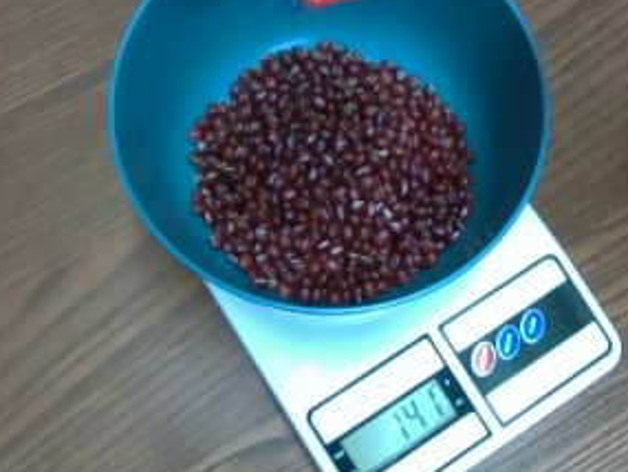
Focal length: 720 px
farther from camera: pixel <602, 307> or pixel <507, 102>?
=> pixel <602, 307>
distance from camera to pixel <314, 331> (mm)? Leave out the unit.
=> 327
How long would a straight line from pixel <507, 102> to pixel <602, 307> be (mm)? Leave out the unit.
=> 124
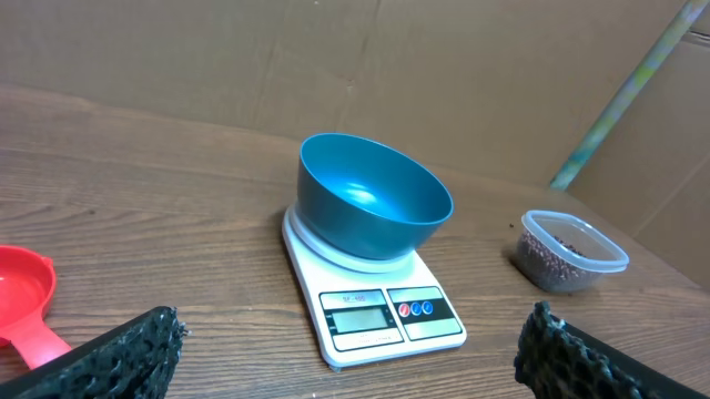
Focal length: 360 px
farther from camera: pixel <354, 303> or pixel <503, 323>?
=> pixel <503, 323>
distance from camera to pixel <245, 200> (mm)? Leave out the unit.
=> 431
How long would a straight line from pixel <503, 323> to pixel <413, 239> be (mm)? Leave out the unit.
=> 174
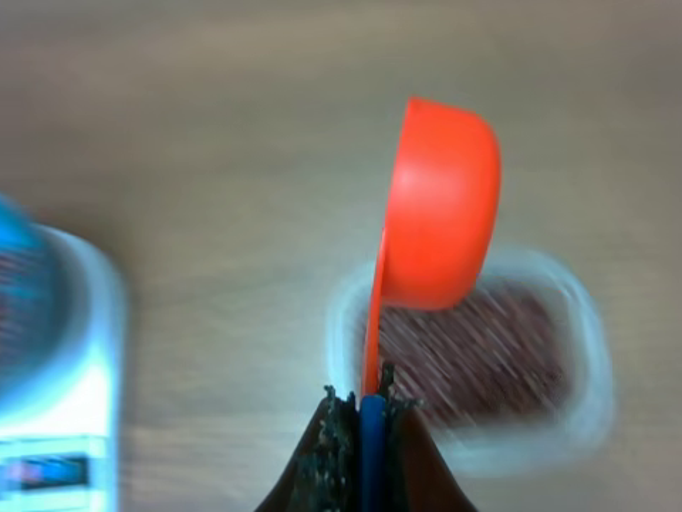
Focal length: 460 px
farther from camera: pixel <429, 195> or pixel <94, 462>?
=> pixel <94, 462>
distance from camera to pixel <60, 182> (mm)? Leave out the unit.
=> 446
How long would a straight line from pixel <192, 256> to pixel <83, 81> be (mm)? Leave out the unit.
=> 223
